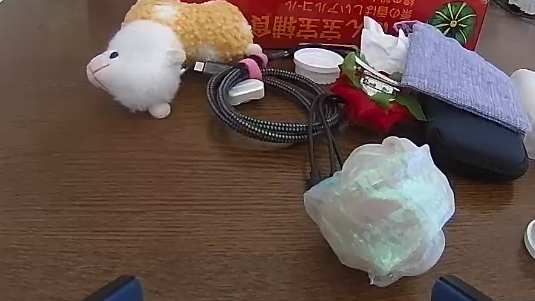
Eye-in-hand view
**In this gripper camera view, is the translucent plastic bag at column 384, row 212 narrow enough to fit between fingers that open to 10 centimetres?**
Yes.

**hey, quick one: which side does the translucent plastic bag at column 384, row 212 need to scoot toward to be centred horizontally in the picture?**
Left.

